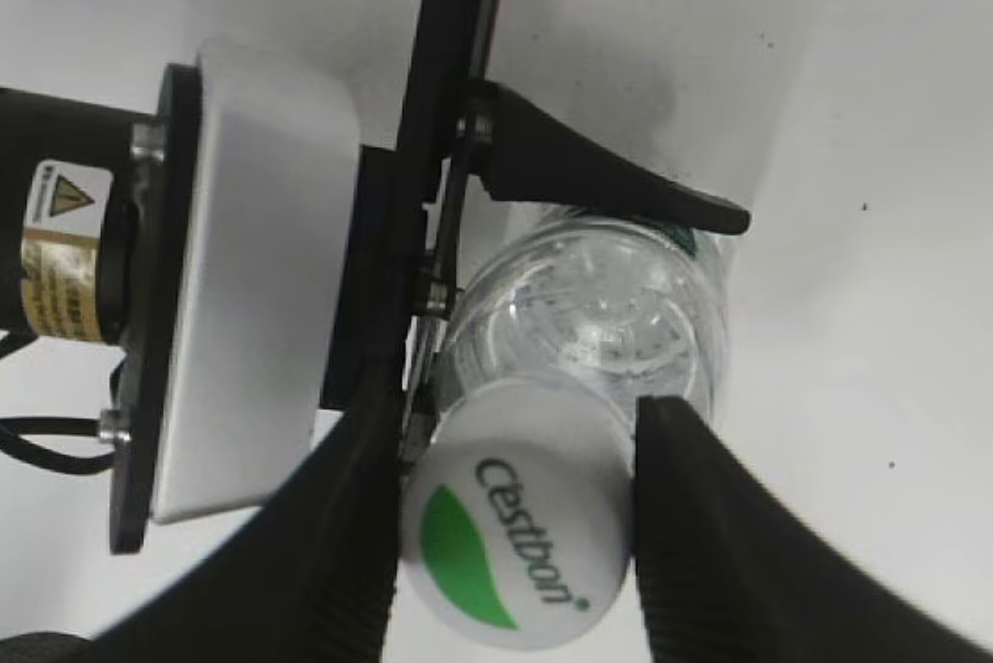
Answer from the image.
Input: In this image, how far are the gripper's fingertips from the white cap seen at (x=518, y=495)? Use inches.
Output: 0.6 in
